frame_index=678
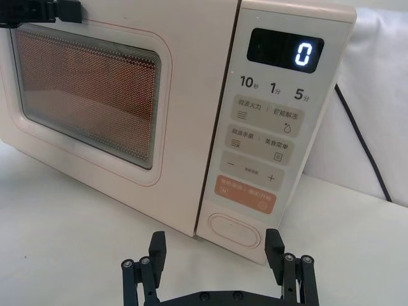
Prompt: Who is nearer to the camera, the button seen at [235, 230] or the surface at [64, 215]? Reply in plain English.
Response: It looks like the button seen at [235, 230] is nearer.

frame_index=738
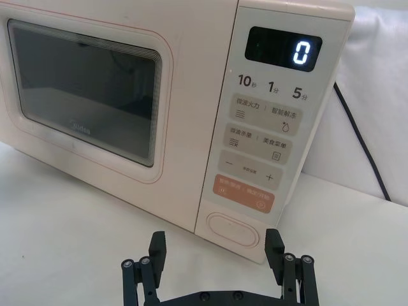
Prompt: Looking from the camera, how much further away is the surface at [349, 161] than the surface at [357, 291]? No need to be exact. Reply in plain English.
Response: It's 0.21 meters deeper.

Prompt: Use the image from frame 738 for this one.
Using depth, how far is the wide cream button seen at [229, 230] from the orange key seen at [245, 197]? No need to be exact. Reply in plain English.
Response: Roughly 0.05 meters.

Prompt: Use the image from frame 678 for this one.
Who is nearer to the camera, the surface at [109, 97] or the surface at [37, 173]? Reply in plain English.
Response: Should be the surface at [109, 97].

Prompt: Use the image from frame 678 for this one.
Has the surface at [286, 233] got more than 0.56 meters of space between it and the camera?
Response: No.

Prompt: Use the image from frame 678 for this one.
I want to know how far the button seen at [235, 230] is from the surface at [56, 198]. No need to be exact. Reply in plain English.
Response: Close to 0.24 meters.

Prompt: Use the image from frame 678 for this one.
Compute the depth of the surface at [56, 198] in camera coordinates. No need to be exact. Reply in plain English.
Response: Approximately 0.33 meters.

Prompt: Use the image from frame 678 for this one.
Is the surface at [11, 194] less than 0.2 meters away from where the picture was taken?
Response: No.

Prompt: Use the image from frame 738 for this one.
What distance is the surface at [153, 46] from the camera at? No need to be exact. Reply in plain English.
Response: It's about 0.23 meters away.

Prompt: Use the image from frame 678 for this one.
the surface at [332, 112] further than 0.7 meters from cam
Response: No.

